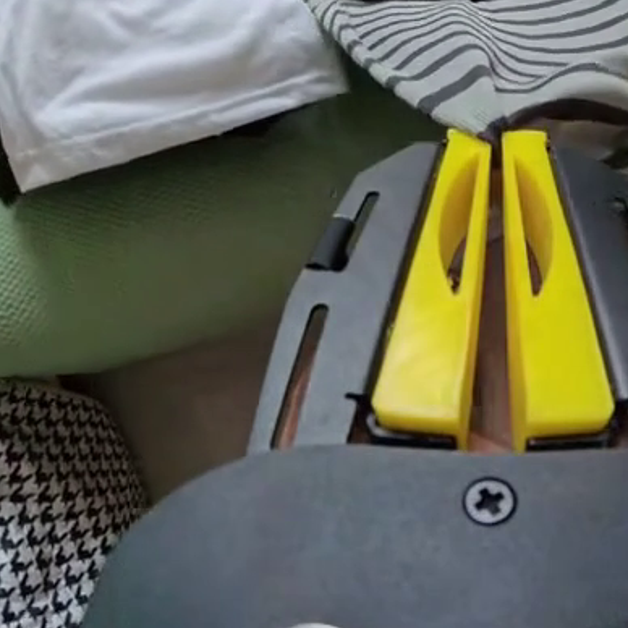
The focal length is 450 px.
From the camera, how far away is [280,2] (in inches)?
14.54

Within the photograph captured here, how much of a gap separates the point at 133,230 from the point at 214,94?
16.2 centimetres

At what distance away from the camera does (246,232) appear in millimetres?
468

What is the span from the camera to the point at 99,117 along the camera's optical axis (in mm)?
339

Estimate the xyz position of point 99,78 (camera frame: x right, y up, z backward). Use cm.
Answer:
(-19.1, 16.9, -33.8)

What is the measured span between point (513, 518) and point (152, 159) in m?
0.47

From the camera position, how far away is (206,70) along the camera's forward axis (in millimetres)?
363

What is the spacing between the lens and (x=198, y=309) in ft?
1.64

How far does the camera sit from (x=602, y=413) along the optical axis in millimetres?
62

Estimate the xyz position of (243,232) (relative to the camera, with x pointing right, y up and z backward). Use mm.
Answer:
(-72, 78, -468)

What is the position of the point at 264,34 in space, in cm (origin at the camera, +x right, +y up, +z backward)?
(-6.0, 23.9, -36.5)

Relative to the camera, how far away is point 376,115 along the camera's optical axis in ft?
1.49

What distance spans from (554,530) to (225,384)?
936 mm

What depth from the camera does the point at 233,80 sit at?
37.1 centimetres

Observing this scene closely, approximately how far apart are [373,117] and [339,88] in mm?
64

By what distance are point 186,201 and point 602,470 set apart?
45.6cm

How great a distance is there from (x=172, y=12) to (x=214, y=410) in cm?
74.8

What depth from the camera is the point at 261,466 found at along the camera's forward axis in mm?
68
